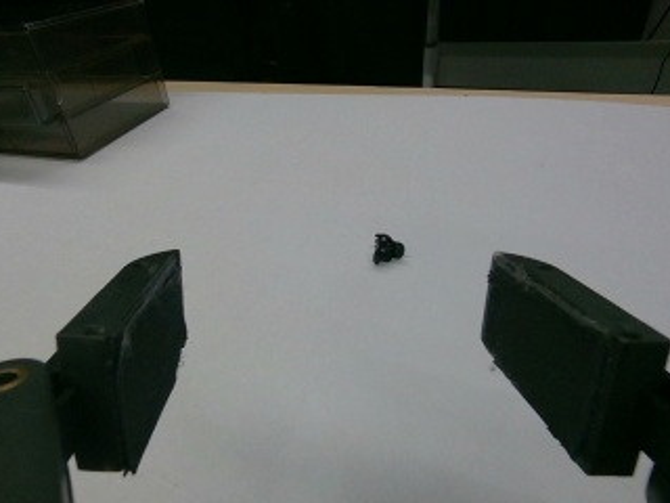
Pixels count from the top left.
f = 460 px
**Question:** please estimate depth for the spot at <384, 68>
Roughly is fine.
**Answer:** 72 inches.

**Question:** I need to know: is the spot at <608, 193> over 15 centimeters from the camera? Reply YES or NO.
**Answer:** YES.

